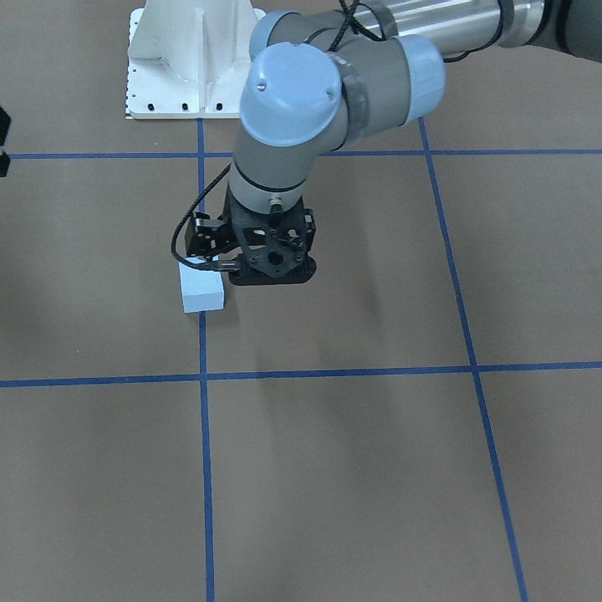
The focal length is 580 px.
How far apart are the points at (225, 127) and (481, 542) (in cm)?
76.2
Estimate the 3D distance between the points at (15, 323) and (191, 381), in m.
0.276
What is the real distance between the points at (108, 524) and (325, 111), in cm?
58.1
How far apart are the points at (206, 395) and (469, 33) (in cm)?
56.3
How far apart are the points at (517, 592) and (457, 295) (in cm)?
42.0
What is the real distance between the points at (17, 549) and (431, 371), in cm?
61.3
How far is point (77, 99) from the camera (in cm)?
103.3
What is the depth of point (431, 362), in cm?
86.1
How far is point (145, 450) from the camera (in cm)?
78.7
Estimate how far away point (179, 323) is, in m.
0.867
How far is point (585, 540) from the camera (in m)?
0.765
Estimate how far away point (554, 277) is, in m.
0.932
